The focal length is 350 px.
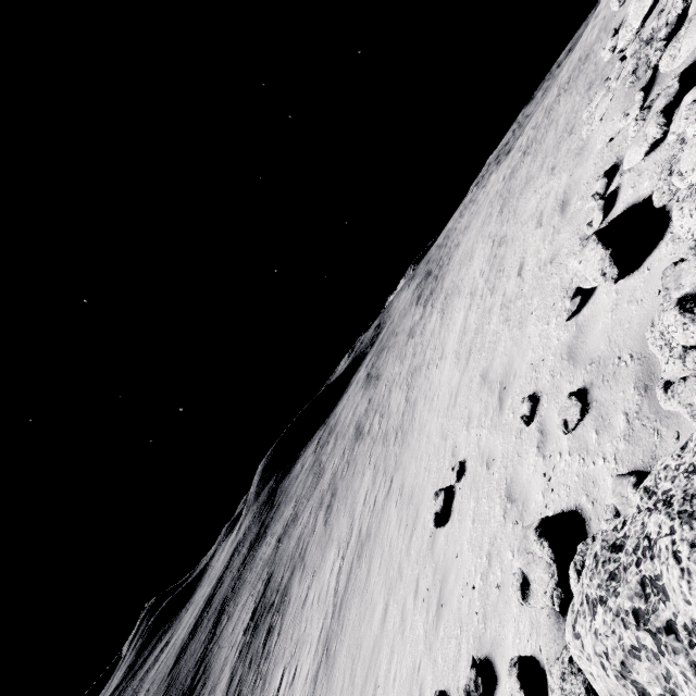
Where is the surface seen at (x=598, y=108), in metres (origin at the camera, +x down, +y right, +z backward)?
(-4.95, 5.18, -7.19)

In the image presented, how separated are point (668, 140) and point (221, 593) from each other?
78.6m

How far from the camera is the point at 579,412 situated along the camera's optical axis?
401 cm

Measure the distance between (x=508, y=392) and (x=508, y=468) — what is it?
168 cm

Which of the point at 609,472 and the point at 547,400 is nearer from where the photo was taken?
the point at 609,472

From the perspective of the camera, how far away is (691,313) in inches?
104

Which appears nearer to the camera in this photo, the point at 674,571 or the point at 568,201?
the point at 674,571

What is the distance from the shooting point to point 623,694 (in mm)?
2109

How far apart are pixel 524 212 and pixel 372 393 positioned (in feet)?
101

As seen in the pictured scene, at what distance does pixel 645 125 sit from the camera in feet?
14.9

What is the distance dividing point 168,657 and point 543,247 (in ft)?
321

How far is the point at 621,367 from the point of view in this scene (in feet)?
11.8

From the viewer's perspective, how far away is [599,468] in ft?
11.3

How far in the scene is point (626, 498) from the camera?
2.86 metres

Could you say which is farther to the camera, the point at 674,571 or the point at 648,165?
the point at 648,165

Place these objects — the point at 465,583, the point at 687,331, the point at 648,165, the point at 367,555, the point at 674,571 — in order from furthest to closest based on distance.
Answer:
the point at 367,555
the point at 465,583
the point at 648,165
the point at 687,331
the point at 674,571

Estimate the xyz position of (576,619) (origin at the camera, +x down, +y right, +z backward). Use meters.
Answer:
(2.01, 1.69, -2.58)

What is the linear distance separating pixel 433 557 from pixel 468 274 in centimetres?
1579

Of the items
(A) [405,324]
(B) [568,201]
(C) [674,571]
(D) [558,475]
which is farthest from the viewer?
(A) [405,324]

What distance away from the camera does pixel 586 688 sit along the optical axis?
103 inches

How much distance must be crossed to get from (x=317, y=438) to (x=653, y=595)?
247 feet

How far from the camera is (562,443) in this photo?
4277 mm

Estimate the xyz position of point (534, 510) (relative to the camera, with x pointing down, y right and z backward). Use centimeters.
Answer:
(208, 239, -446)
